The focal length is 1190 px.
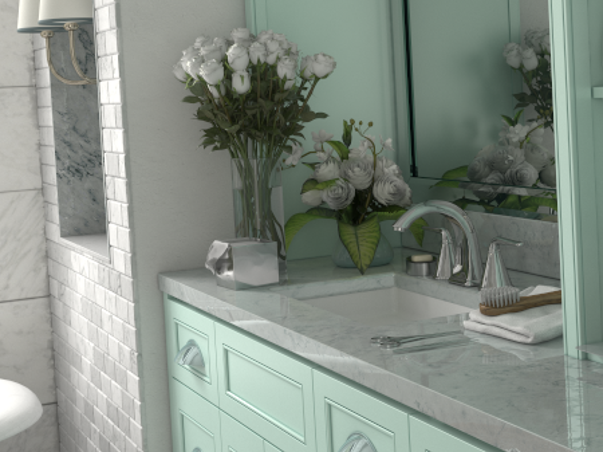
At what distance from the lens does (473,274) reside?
2.74 metres

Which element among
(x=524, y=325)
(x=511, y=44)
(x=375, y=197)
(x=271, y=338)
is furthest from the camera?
(x=375, y=197)

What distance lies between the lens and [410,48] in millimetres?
3346

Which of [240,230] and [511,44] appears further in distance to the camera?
[240,230]

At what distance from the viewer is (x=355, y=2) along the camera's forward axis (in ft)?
11.1

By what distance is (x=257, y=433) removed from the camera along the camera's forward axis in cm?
265

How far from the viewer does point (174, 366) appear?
323 cm

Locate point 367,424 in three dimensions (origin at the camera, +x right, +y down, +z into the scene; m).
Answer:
(0.12, 0.35, 2.11)

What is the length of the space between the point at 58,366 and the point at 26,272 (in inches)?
13.8

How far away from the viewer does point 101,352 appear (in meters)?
3.69

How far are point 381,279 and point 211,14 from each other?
2.90 feet

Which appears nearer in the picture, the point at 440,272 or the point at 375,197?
the point at 440,272

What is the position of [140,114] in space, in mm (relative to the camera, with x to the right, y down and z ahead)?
(-429, -299, 3229)

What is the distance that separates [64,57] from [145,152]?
0.98 metres

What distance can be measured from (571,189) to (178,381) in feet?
5.10

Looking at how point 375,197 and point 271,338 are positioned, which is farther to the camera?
point 375,197

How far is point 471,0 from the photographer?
3.01 m

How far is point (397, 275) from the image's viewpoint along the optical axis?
303 centimetres

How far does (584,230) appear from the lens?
1.94 metres

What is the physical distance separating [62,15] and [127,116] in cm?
44

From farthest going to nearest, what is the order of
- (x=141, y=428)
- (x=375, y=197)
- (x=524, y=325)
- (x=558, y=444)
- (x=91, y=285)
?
(x=91, y=285) → (x=141, y=428) → (x=375, y=197) → (x=524, y=325) → (x=558, y=444)

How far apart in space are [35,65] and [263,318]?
82.7 inches

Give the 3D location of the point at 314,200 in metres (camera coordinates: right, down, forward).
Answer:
(0.03, -0.07, 3.17)
